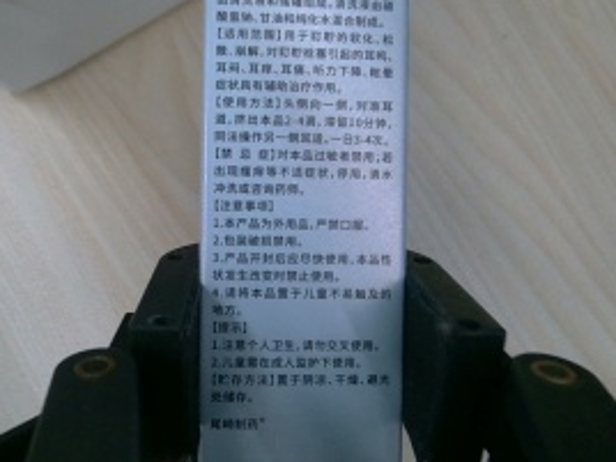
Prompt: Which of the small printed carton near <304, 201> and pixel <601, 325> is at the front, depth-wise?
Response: The small printed carton near <304, 201>

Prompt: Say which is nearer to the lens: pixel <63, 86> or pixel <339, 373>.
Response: Pixel <339, 373>

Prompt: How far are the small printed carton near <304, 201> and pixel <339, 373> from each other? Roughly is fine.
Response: Around 29 mm

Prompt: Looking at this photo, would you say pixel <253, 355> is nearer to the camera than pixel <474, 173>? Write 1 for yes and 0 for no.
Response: 1

